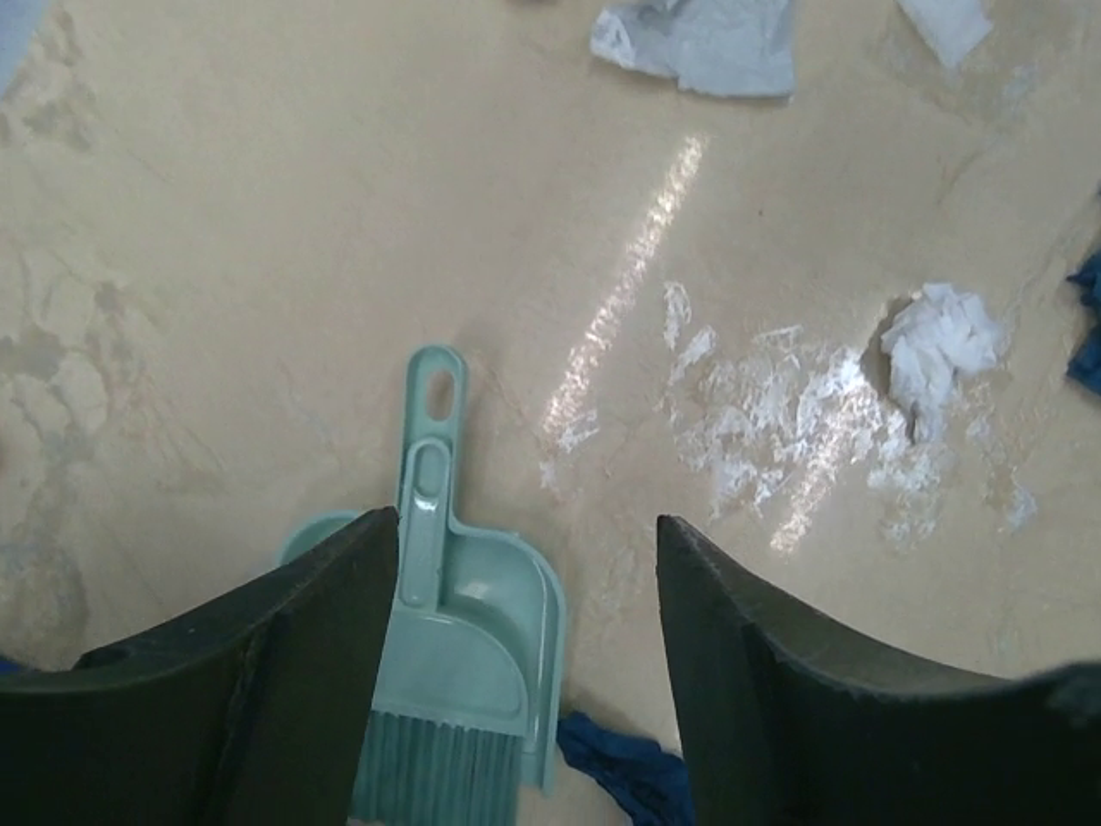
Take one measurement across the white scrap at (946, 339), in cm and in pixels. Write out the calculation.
True size: about 5.7 cm
Edge pixels: (898, 404), (978, 298)
Size in pixels = sqrt((978 - 898)^2 + (404 - 298)^2) = 133 px
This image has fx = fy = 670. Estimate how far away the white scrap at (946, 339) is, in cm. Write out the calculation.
Depth = focal length * true size / size in pixels = 670 * 5.7 / 133 = 28.7 cm
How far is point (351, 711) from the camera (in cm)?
11.5
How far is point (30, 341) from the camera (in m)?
0.347
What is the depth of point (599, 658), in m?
0.323
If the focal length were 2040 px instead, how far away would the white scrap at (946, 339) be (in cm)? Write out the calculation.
Depth = focal length * true size / size in pixels = 2040 * 5.7 / 133 = 87.4 cm
